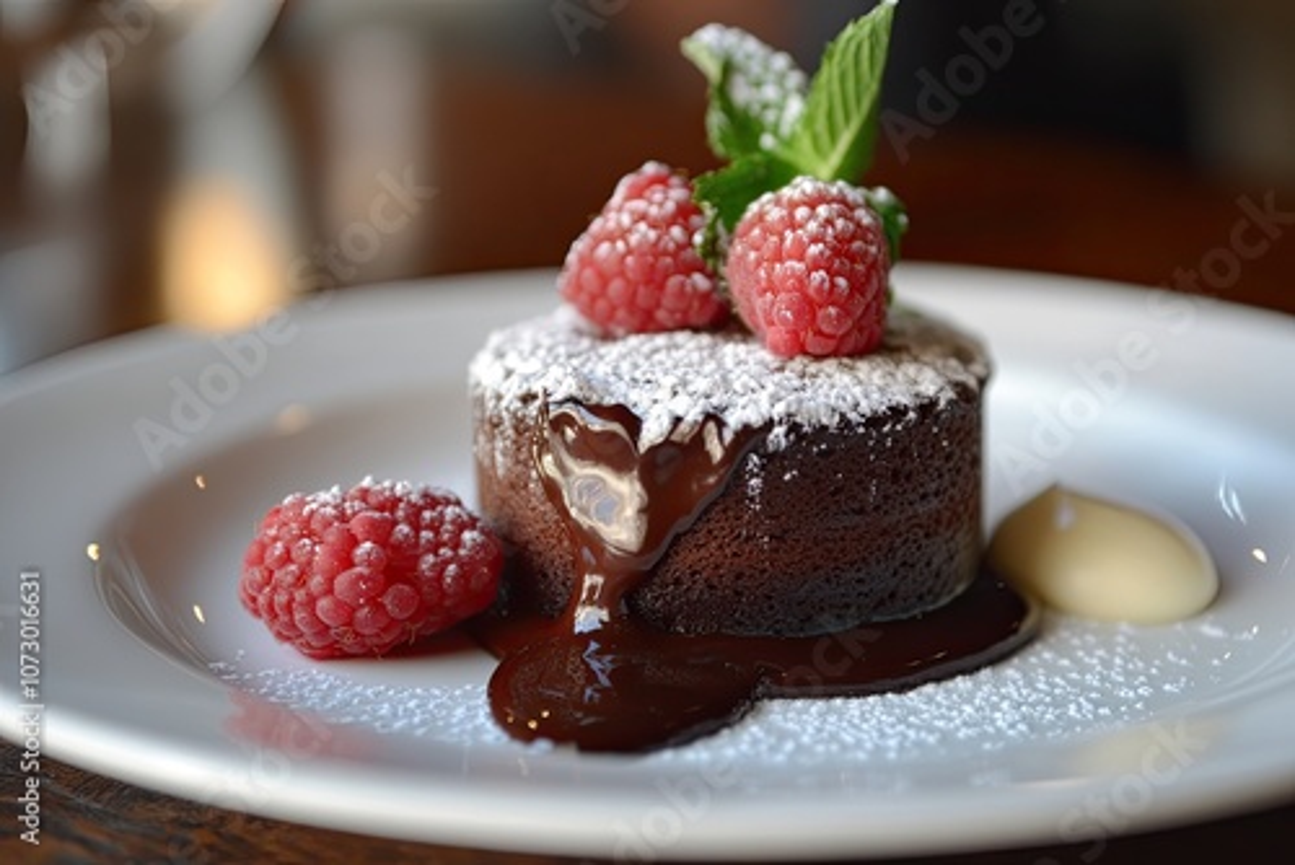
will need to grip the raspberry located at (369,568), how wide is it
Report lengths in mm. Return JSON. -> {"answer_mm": 22}
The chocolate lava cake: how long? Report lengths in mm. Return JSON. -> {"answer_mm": 65}
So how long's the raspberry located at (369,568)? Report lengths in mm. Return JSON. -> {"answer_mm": 33}
